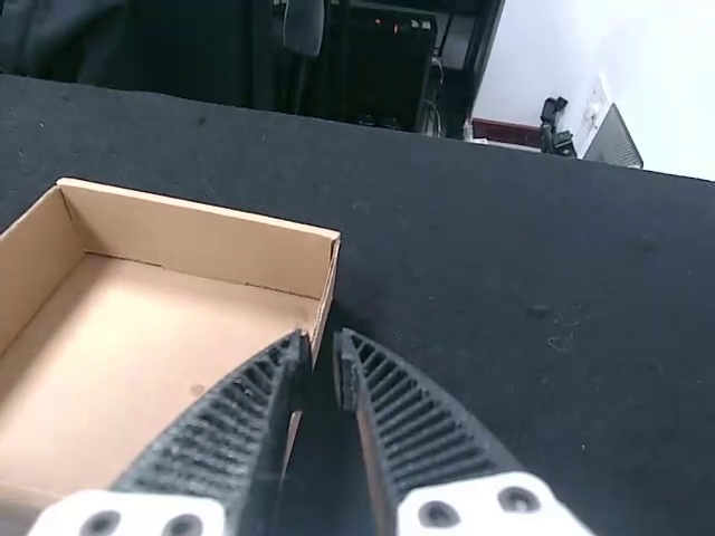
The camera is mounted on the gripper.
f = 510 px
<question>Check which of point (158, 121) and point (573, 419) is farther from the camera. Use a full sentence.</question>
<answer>Checking point (158, 121) against point (573, 419), the farther from the camera turns out to be point (158, 121).</answer>
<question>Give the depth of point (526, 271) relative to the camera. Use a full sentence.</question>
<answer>The range from the camera to point (526, 271) is 300 mm.</answer>
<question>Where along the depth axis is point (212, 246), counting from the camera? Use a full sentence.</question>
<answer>The estimated depth of point (212, 246) from the camera is 266 mm.</answer>
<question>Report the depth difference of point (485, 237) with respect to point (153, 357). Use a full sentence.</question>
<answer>The extra depth of point (485, 237) over point (153, 357) is 68 mm.</answer>
